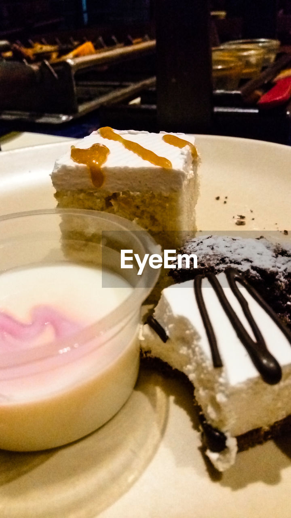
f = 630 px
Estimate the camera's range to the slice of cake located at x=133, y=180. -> 21.8 cm
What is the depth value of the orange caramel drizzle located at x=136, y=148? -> 22.6 cm
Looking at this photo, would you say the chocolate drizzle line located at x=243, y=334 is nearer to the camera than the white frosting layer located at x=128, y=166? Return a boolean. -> True
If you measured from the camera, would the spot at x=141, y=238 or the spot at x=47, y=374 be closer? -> The spot at x=47, y=374
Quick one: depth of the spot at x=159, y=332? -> 19.3 cm
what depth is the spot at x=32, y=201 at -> 28.6 cm
